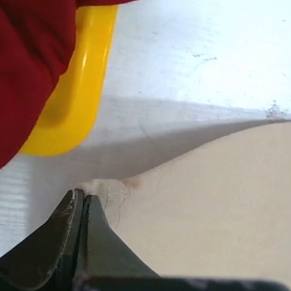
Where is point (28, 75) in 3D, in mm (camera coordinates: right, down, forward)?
(-39, -24, 125)

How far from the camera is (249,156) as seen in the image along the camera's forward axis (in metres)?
0.226

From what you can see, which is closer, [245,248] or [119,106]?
[119,106]

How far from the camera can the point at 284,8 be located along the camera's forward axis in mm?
236

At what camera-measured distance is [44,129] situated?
13.7 cm

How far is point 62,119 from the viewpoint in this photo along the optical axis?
138 mm

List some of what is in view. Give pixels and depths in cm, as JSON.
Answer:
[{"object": "tray", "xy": [78, 78], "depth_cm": 13.7}]

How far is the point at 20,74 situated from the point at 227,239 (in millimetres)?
175

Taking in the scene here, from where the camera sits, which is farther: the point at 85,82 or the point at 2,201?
the point at 2,201

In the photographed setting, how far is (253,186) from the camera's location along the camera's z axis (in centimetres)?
23.3

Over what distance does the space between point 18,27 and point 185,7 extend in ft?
0.375

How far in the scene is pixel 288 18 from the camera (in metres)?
0.239

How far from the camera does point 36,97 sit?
0.126 meters

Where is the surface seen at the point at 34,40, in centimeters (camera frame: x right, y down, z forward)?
(-3.8, -3.6, 12.6)

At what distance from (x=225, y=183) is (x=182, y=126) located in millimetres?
41

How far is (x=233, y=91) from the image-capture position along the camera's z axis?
237 millimetres

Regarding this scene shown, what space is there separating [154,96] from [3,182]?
0.320 ft

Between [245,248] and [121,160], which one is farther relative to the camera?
[245,248]
